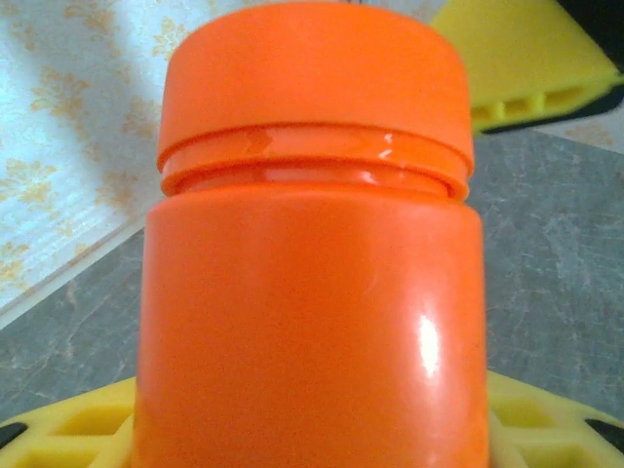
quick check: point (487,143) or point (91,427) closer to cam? point (91,427)
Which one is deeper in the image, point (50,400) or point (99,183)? point (99,183)
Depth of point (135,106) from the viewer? around 450 mm
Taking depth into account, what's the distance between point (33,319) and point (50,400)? around 103 mm
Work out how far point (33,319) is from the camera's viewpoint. around 394 mm
